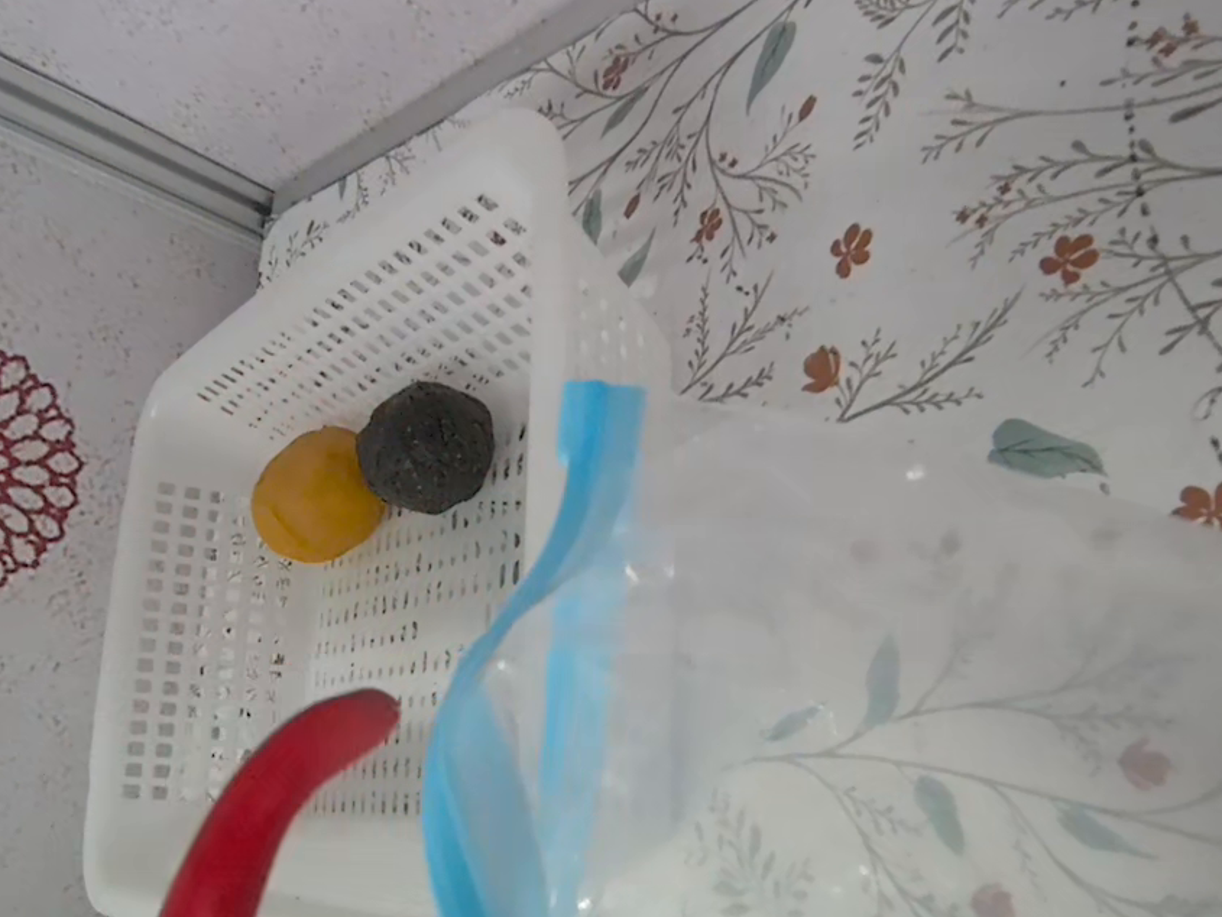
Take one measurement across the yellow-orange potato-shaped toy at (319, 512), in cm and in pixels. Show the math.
Actual size ≈ 5.9 cm
Edges: (289, 445), (339, 555)
Size in the image = √((339 - 289)² + (555 - 445)²) = 121 px
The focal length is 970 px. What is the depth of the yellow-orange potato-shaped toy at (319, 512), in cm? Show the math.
Distance from the camera = focal length × actual size / size in the image = 970 × 5.9 / 121 = 47.3 cm
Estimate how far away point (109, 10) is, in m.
0.59
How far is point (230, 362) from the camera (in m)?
0.49
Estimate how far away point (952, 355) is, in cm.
30.3
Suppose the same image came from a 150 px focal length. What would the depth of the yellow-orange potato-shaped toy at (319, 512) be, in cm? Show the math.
Distance from the camera = focal length × actual size / size in the image = 150 × 5.9 / 121 = 7.3 cm
